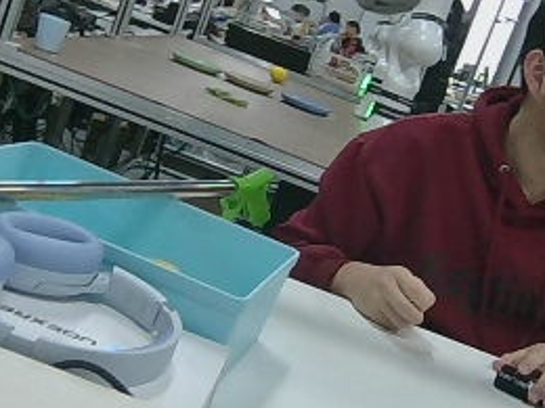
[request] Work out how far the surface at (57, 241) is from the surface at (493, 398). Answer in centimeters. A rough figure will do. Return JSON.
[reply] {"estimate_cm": 50}
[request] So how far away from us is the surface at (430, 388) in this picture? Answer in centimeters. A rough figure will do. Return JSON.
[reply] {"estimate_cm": 94}
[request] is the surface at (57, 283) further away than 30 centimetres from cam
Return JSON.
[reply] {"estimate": true}
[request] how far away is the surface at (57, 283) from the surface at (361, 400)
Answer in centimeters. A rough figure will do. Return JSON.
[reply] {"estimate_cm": 36}
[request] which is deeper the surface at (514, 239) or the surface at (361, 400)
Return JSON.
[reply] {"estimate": "surface at (514, 239)"}
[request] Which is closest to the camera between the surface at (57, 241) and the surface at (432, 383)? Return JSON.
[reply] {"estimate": "surface at (57, 241)"}
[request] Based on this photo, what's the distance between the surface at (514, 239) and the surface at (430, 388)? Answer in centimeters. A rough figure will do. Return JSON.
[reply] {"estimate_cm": 19}
